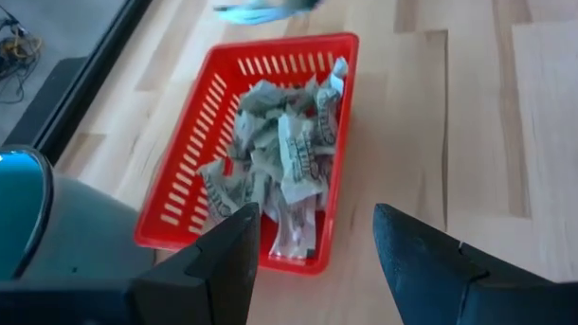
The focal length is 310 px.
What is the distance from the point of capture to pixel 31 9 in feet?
8.713

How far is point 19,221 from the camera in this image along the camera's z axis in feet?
0.658

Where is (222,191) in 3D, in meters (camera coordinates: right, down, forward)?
(-0.044, 0.019, 0.203)

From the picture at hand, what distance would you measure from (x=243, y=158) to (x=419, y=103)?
0.135m

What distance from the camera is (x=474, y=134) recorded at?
7.97 inches

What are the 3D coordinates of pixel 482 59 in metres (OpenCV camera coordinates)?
(0.144, -0.077, 0.226)

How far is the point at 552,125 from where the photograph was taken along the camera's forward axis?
190 millimetres

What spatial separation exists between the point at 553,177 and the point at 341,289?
140 millimetres

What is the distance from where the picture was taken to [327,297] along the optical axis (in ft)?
0.599

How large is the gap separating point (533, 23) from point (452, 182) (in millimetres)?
147

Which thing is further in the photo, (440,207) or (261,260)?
(440,207)

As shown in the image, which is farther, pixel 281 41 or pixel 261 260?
pixel 281 41

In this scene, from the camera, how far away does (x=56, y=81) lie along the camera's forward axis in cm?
202.2

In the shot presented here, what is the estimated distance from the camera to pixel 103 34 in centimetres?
37.2

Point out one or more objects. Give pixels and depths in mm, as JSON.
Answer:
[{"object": "red basket", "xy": [268, 151], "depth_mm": 193}]

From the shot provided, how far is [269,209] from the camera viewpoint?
20.4 centimetres

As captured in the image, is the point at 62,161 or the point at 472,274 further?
the point at 62,161

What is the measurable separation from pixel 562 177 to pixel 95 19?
2854 mm
